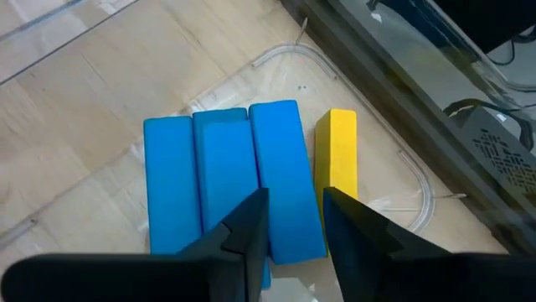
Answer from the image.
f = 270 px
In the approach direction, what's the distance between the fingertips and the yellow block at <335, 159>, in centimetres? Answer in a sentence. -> Measured along the approach axis, the fingertips are short of the yellow block at <335, 159> by 3.6 cm.
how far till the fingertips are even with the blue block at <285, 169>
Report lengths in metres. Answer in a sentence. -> The axial distance from the jaws to the blue block at <285, 169> is 0.023 m.
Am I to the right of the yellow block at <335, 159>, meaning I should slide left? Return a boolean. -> False
